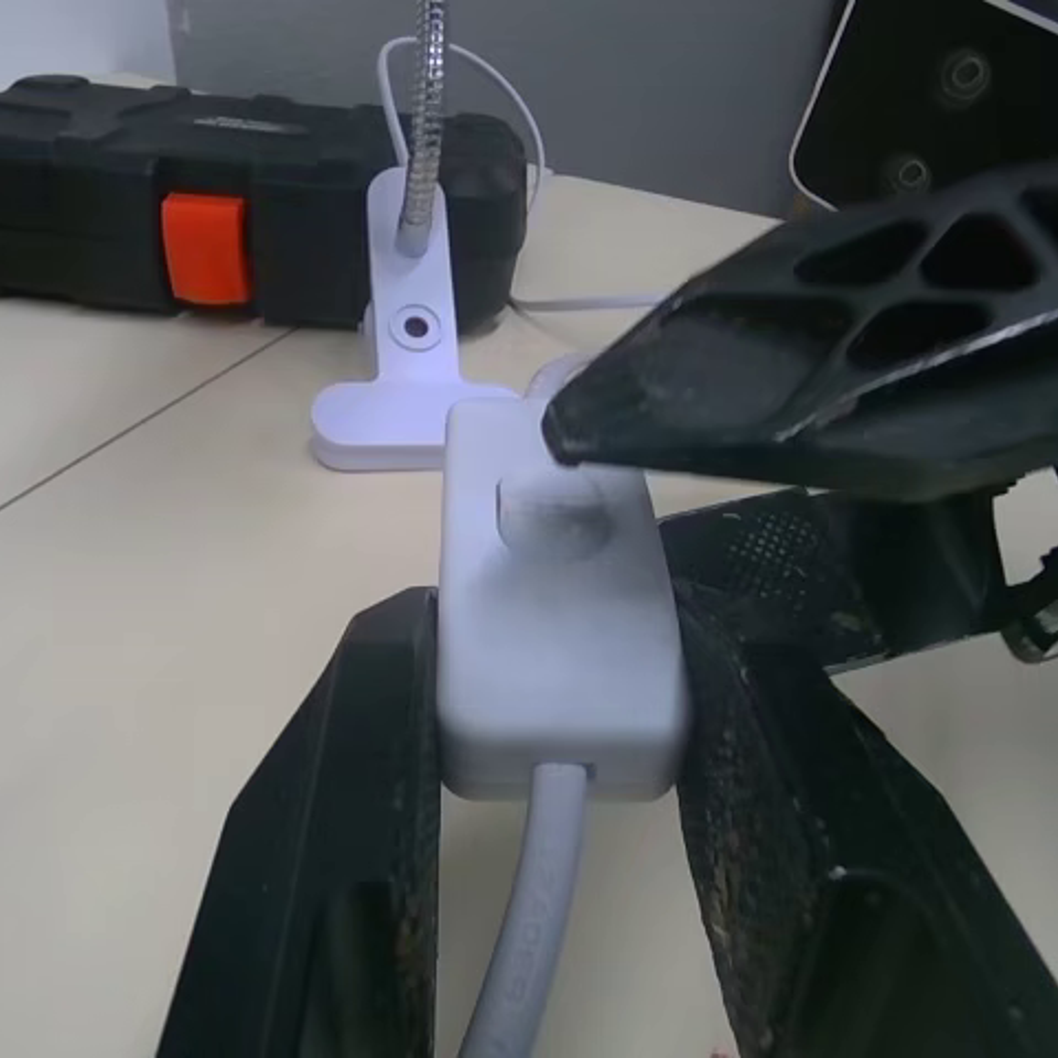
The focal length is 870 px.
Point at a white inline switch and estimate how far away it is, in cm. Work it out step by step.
Position in the image: (556, 616)
Opposite edges: (439, 599), (673, 599)
Size in pixels = 673 − 439 = 234 px
True size ≈ 2.3 cm
Distance from the camera = focal length × true size / size in pixels = 870 × 2.3 / 234 = 8.6 cm
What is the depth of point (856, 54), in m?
0.13
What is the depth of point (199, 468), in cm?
27.8
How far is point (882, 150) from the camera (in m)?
0.13
